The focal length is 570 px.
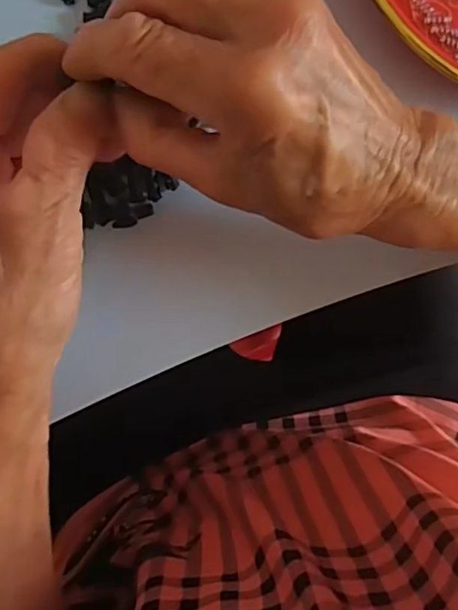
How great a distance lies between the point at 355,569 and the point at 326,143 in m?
0.20

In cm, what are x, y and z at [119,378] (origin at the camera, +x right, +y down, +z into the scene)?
(-5.1, 3.3, 28.4)

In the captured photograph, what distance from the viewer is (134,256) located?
28.3cm

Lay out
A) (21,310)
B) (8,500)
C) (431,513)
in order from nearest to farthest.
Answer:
(21,310) < (8,500) < (431,513)

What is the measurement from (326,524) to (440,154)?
20.8 centimetres

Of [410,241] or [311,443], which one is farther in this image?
[311,443]

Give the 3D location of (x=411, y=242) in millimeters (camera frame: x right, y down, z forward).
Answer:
(66, -23, 201)

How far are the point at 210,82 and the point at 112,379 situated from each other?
0.17 metres

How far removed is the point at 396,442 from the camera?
0.39m

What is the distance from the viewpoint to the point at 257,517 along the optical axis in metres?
0.31

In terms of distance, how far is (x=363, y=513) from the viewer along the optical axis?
1.021 ft

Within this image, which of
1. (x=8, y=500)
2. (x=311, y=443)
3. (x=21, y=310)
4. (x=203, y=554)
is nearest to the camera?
(x=21, y=310)

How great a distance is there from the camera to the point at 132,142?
0.20 metres

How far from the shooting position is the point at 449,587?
23.9 cm

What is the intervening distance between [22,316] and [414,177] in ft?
0.44

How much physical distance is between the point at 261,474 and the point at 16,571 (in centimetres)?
16.3

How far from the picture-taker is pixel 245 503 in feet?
1.06

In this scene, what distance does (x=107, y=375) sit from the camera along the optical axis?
28.2 centimetres

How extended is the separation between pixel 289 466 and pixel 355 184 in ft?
0.79

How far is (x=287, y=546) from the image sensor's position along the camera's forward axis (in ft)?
0.92

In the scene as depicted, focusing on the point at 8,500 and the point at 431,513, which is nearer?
the point at 8,500

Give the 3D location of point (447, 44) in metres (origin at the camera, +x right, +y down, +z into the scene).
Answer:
(0.111, -0.133, 0.268)

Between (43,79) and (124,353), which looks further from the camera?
(124,353)
